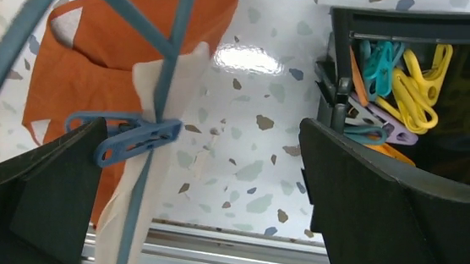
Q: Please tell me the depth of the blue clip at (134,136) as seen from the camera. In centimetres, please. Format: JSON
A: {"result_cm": 14.7}
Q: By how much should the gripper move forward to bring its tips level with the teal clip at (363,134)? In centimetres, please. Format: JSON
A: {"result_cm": 7.8}
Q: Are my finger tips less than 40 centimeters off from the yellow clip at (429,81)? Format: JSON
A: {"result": true}
